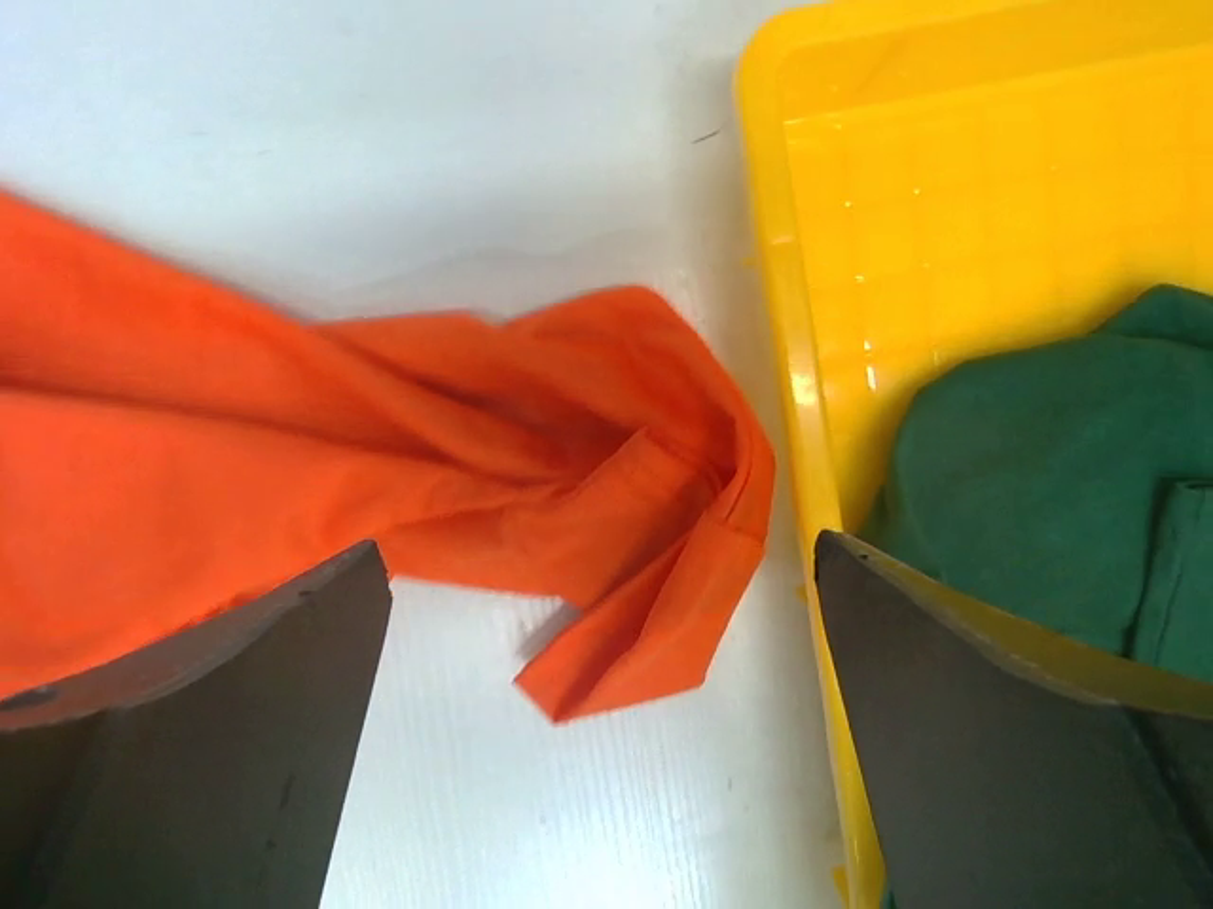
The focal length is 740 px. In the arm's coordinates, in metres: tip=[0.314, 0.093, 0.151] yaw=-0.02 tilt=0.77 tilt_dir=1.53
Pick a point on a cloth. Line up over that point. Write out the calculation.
Cloth: at (199, 444)
Going straight down, the gripper lands at: (604, 478)
Gap right in the picture ≈ -0.138 m
Gap up in the picture ≈ 0.013 m
Picture right, in the arm's axes = (cos(yaw), sin(yaw)) = (cos(-0.02), sin(-0.02)) = (1.000, -0.020)
Picture up, in the arm's axes = (-sin(yaw), cos(yaw)) = (0.020, 1.000)
Move = gap right × picture right + gap up × picture up = -0.138 × (1.000, -0.020) + 0.013 × (0.020, 1.000) = (-0.138, 0.016) m
New position = tip + move = (0.314, 0.093) + (-0.138, 0.016) = (0.176, 0.109) m
Length of the move = √((-0.138)² + 0.016²) = 0.139 m
Lined up before the move (within 0.02 m)? 0.139 ≥ 0.02, so no
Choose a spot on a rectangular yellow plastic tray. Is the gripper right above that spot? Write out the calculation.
Rectangular yellow plastic tray: at (978, 171)
Going straight down, the gripper lands at: (604, 478)
Gap right in the picture ≈ 0.141 m
Gap up in the picture ≈ 0.110 m
Picture right, in the arm's axes = (cos(yaw), sin(yaw)) = (cos(-0.02), sin(-0.02)) = (1.000, -0.020)
Picture up, in the arm's axes = (-sin(yaw), cos(yaw)) = (0.020, 1.000)
Move = gap right × picture right + gap up × picture up = 0.141 × (1.000, -0.020) + 0.110 × (0.020, 1.000) = (0.143, 0.107) m
New position = tip + move = (0.314, 0.093) + (0.143, 0.107) = (0.457, 0.200) m
Length of the move = √(0.143² + 0.107²) = 0.179 m
Lined up (within 0.02 m)? 0.179 ≥ 0.02, so no
